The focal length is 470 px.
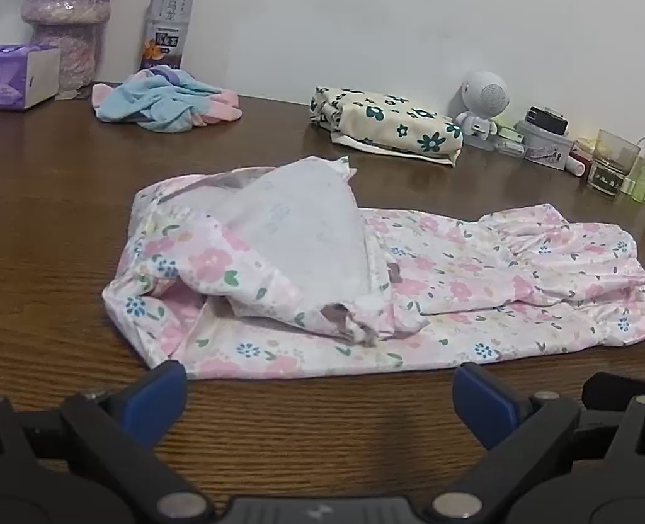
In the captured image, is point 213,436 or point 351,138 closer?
point 213,436

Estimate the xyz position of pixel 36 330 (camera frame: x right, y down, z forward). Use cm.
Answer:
(-12.5, 3.0, 17.5)

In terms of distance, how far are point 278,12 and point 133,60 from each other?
0.793ft

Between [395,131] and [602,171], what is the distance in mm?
467

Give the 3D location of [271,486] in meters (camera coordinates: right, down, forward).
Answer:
(-0.017, 0.075, 0.144)

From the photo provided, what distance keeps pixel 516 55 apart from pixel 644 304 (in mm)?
655

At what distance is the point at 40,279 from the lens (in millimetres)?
205

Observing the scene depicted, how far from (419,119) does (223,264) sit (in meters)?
0.415

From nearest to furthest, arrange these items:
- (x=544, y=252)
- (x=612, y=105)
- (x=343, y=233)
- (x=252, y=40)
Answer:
(x=343, y=233)
(x=544, y=252)
(x=252, y=40)
(x=612, y=105)

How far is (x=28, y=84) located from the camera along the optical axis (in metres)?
0.414

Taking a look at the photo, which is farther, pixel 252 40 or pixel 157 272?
pixel 252 40

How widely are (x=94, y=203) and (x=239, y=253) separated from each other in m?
0.147

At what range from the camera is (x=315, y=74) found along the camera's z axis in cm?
72.3

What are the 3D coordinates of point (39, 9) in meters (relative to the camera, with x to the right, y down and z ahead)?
(-0.372, -0.331, 0.467)

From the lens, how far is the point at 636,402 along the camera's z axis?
0.283 feet

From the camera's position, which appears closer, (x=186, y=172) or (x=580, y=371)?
(x=580, y=371)

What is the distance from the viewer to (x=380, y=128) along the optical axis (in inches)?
20.67

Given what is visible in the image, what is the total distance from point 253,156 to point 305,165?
16.5 cm

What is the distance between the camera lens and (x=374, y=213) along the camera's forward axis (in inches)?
13.23

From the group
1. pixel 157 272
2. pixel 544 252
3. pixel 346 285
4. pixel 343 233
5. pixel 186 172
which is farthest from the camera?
pixel 186 172

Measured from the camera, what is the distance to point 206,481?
0.140 metres

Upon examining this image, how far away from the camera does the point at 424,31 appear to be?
0.718 meters

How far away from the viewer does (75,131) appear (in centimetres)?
40.2
